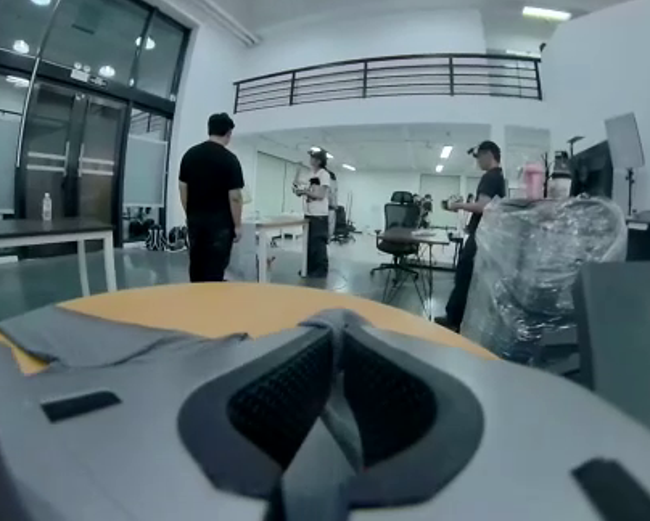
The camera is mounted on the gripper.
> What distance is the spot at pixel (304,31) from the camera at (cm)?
Depth: 368.8 cm.
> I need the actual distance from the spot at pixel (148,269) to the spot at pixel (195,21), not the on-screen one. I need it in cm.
468.5 cm or so.
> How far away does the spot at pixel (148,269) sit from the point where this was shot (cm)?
Approximately 293.4 cm.
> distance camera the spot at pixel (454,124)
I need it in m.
Somewhere near 3.048 m.
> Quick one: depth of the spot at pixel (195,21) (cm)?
300.6 cm.
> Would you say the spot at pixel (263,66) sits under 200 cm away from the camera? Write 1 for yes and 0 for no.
0
